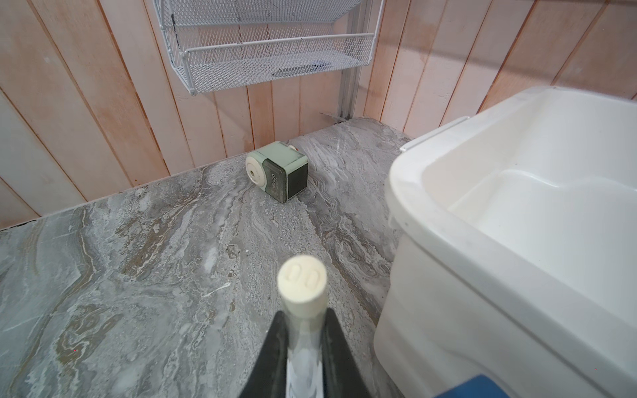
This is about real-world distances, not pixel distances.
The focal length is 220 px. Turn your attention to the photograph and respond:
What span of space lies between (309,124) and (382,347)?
50.6 centimetres

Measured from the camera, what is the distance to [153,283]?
0.24 meters

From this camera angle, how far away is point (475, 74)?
1.213 ft

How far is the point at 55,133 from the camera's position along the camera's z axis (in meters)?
0.33

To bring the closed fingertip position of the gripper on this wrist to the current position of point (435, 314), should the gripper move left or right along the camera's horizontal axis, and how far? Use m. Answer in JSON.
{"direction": "right", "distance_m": 0.061}

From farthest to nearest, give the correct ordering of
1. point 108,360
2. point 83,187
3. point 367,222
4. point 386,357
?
point 83,187
point 367,222
point 108,360
point 386,357

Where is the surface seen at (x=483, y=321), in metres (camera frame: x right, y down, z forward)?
(0.062, 0.041, 0.077)

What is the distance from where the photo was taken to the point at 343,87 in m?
0.57

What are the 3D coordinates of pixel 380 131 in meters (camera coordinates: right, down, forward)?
(0.177, -0.136, 0.508)

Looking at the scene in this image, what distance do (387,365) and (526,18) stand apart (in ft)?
1.47

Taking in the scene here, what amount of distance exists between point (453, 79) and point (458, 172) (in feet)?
1.20

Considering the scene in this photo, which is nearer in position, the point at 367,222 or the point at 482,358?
the point at 482,358

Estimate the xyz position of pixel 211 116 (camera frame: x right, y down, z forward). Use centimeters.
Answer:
(-18.2, -14.7, 44.2)

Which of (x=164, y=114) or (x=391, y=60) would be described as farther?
(x=391, y=60)

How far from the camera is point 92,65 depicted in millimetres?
317

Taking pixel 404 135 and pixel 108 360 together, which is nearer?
pixel 108 360

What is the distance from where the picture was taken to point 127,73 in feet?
1.12

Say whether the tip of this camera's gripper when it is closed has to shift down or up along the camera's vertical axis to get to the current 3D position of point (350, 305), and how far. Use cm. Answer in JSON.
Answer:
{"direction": "down", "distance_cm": 5.5}

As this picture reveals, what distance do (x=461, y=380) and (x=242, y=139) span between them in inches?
19.45

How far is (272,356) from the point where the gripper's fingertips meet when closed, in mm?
28

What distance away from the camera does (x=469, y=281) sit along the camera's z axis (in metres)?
0.07

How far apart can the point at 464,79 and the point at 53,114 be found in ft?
2.13

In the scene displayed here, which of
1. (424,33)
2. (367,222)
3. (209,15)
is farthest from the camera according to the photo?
(424,33)

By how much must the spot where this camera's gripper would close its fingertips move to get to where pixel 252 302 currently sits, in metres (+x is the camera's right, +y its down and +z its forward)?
(-0.051, 0.053, 0.133)

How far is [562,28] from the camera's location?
11.23 inches

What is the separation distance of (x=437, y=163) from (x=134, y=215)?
0.37m

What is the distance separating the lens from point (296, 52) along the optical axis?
1.127ft
